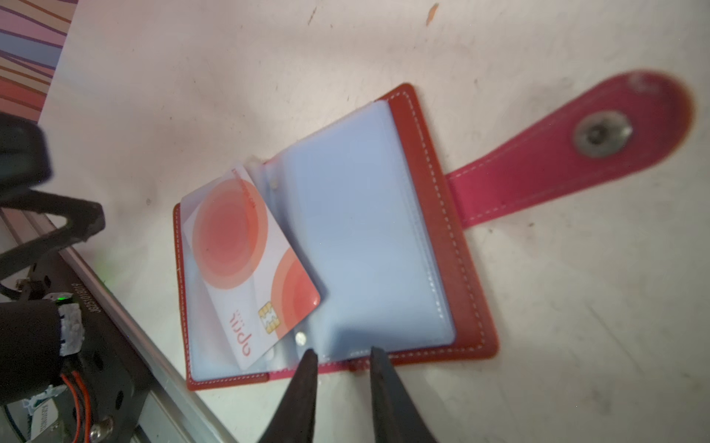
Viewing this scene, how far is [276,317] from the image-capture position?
0.112 metres

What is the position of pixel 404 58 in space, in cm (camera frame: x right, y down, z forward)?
(3.0, -7.0, 11.4)

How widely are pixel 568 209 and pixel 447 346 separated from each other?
0.195ft

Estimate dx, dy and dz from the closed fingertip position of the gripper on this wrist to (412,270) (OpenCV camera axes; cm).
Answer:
(2.9, -3.2, 0.3)

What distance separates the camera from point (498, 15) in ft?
0.328

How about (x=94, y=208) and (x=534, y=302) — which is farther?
(x=94, y=208)

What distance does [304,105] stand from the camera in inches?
5.32

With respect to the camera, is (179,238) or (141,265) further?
(141,265)

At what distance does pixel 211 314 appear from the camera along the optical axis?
0.428 ft

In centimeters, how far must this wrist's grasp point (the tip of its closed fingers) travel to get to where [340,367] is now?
1.3

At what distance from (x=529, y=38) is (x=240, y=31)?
165mm

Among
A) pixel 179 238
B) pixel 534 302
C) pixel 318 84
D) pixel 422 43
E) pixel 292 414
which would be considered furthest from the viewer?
pixel 179 238

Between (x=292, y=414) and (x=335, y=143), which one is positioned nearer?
(x=292, y=414)

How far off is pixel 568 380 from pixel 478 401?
0.090 feet

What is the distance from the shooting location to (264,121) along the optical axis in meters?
0.146

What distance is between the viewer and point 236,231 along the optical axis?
0.129 m

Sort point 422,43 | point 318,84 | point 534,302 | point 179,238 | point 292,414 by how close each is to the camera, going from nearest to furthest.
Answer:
point 292,414 → point 534,302 → point 422,43 → point 318,84 → point 179,238

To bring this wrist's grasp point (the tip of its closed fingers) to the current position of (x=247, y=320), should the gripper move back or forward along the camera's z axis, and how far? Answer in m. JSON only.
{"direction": "forward", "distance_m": 0.025}

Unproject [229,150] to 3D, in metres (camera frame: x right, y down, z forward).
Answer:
(-0.070, -0.041, 0.156)

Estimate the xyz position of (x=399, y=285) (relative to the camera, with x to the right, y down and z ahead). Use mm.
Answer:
(23, 24, 98)

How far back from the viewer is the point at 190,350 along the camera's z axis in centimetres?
13.9

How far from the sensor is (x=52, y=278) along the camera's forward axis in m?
0.209

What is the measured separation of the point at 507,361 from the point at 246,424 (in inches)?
4.86

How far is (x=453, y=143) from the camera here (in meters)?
0.101

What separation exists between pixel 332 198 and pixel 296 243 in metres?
0.027

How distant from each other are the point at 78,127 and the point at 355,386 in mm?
357

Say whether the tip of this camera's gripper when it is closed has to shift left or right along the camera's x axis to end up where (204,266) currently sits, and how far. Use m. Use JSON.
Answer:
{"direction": "left", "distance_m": 0.073}
